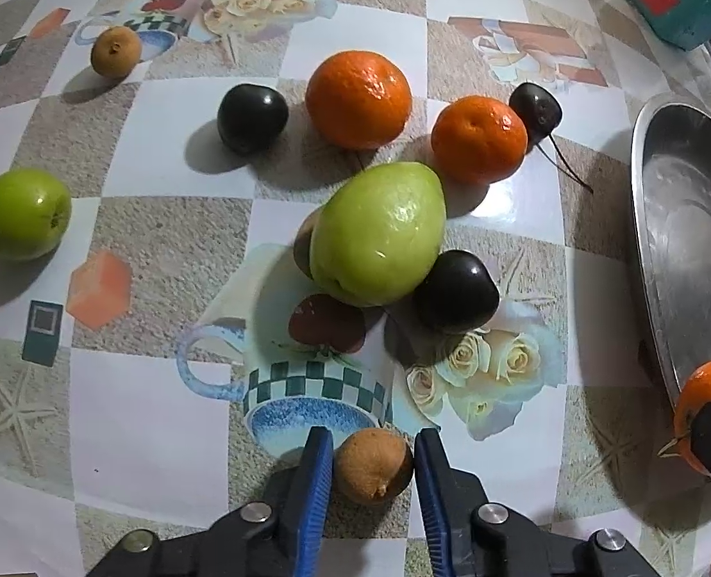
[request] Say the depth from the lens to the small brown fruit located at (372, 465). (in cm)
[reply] Around 10.8 centimeters.
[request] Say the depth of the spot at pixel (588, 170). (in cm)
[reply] Around 16.8 centimeters.
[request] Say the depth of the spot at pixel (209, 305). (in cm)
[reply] Around 13.1 centimeters.
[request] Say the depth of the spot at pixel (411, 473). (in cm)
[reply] Around 11.0 centimeters.
